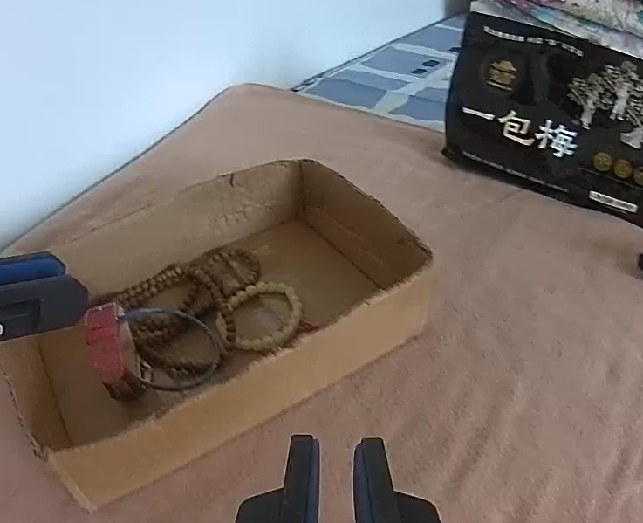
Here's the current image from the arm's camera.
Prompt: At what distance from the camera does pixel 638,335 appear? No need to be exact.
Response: approximately 34 centimeters

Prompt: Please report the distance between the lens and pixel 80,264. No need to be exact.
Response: approximately 37 centimeters

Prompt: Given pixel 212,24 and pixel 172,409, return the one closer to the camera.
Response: pixel 172,409

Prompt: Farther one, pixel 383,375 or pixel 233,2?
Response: pixel 233,2

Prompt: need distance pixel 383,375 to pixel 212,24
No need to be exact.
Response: approximately 49 centimeters

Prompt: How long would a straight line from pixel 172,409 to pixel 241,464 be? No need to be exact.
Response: approximately 7 centimeters

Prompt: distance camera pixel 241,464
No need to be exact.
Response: approximately 29 centimeters

